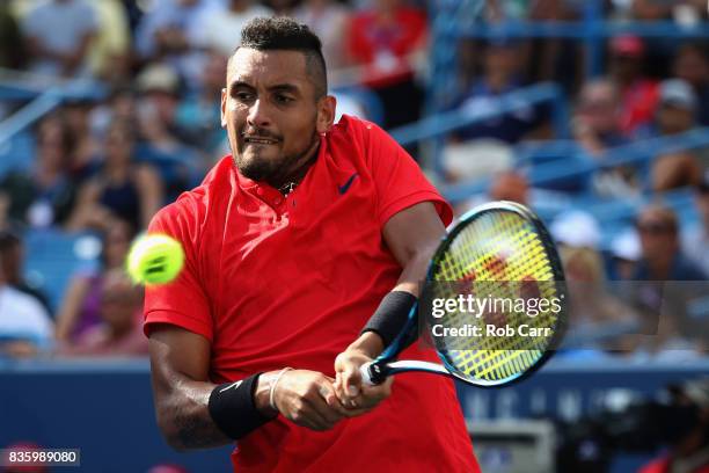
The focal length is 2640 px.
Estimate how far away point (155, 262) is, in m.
7.34
